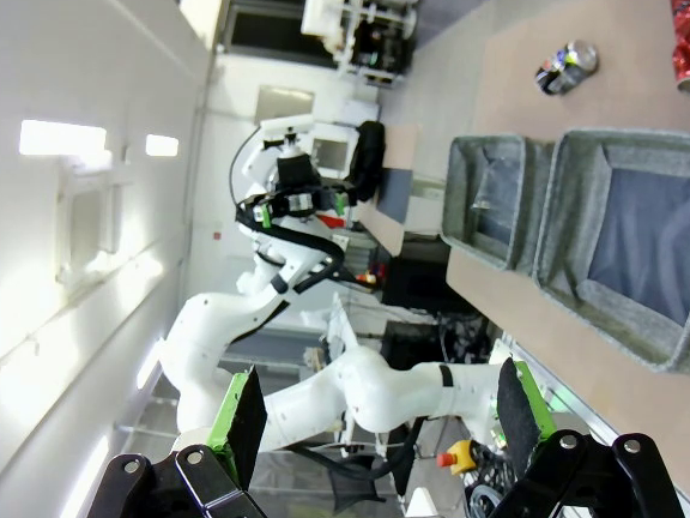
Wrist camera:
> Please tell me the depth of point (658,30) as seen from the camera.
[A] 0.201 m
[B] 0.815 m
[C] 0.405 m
C
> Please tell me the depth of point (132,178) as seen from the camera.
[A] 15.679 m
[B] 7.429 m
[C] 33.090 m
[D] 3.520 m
D
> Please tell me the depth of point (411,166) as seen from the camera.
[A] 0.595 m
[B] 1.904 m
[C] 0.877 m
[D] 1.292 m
B
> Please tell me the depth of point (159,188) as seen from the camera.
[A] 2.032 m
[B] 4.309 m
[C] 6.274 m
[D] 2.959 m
B
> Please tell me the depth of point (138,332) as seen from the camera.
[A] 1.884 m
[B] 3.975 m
B
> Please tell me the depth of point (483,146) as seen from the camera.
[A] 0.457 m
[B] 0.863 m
B
